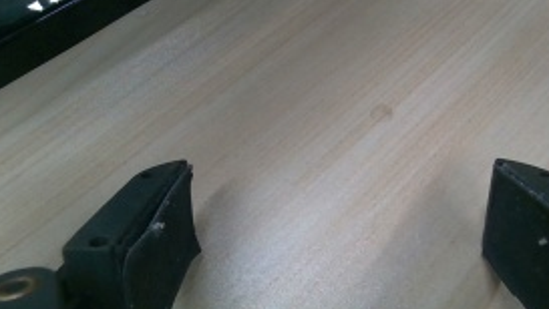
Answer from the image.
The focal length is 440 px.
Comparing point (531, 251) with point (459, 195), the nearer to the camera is point (531, 251).
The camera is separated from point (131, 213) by 7.3 cm.
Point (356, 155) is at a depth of 11.8 cm.
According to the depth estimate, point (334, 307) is 9.8 cm from the camera.
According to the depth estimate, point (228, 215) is 11.0 cm from the camera.
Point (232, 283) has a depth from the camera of 10.2 cm.
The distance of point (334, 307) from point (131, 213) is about 5.2 cm.
